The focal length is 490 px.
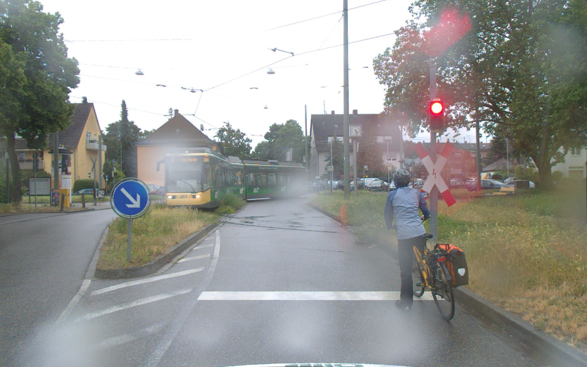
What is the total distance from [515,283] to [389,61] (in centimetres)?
491

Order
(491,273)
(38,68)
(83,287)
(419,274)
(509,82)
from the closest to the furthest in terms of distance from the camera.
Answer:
(419,274)
(491,273)
(83,287)
(38,68)
(509,82)

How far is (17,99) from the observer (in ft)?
91.4

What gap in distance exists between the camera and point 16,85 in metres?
25.6

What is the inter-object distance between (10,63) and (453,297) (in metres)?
23.4

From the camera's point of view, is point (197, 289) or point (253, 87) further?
point (253, 87)

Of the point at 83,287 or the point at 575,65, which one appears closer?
the point at 83,287

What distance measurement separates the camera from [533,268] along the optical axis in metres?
6.87

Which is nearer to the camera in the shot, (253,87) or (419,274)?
(419,274)

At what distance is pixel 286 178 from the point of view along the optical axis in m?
46.1

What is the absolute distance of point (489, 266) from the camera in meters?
7.20

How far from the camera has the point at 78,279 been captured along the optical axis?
817 centimetres

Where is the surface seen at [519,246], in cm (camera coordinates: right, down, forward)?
(322, 92, 719)

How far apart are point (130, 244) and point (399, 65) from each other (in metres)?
6.64

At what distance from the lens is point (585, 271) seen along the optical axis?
6579mm

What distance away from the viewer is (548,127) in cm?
3065

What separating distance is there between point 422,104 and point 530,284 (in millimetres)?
28403

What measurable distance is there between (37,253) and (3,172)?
3448 cm

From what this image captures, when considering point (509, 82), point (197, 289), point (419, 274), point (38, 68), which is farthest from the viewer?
point (509, 82)

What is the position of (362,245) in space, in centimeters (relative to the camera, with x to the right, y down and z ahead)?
(155, 149, 1184)

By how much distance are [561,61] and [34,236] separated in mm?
20708

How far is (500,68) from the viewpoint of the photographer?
3035cm

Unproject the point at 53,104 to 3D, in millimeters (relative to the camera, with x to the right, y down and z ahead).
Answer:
(-13996, -4167, 28227)
